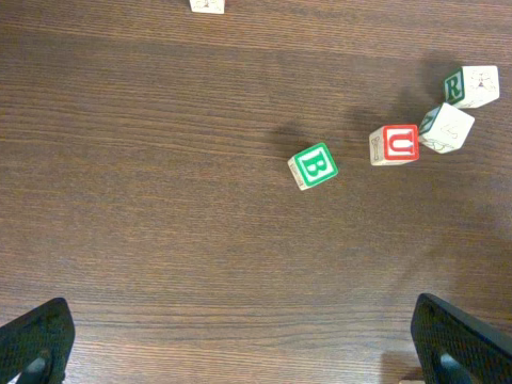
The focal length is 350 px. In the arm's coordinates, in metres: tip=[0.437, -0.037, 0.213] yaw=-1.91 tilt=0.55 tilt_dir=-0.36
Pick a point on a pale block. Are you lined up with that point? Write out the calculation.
Pale block: at (470, 84)
Going straight down, the gripper lands at: (240, 253)
Offset right in the image ≈ 0.199 m
Offset up in the image ≈ 0.149 m
Image right, in the arm's axes = (cos(yaw), sin(yaw)) = (cos(-1.91), sin(-1.91)) = (-0.333, -0.943)
Image up, in the arm's axes = (-sin(yaw), cos(yaw)) = (0.943, -0.333)
Move = offset right · image right + offset up · image up = 0.199 · (-0.333, -0.943) + 0.149 · (0.943, -0.333) = (0.074, -0.237) m
Goal = tip + move = (0.437, -0.037) + (0.074, -0.237) = (0.511, -0.274) m
Distance to move = √(0.074² + (-0.237)²) = 0.248 m
Lined up (within 0.02 m)? 0.248 ≥ 0.02, so no
